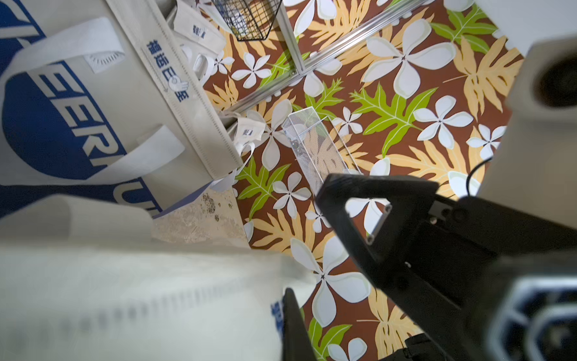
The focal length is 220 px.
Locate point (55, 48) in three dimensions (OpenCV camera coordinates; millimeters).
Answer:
(-168, -89, 150)

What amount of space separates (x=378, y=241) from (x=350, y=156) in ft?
2.036

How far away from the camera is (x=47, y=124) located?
180 millimetres

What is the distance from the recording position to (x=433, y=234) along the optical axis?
0.128m

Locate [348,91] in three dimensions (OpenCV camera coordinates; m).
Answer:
(0.209, -0.292, 0.763)

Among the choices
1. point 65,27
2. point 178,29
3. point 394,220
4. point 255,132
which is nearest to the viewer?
point 394,220

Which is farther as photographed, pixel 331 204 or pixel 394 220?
pixel 394 220

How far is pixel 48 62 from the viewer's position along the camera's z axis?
14.8 centimetres

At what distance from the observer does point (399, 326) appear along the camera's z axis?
24.18 inches

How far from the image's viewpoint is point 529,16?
0.630 meters

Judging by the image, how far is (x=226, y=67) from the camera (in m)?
0.693

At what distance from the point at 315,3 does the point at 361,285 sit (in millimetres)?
776

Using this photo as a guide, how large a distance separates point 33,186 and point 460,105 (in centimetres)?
88.2

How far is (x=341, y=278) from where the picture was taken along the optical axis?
678mm

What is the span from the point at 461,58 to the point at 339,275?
2.361 feet

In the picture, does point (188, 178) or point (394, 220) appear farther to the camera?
point (188, 178)

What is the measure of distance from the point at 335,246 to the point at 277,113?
19.69 inches

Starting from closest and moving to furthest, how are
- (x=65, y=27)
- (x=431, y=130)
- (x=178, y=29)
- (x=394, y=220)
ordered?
1. (x=394, y=220)
2. (x=65, y=27)
3. (x=178, y=29)
4. (x=431, y=130)

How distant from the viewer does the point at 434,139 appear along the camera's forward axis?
654 mm

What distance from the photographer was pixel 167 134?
0.184 metres

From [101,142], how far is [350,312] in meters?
0.709

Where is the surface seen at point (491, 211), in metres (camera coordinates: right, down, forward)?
(0.097, 0.014, 0.108)

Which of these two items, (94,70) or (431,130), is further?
(431,130)
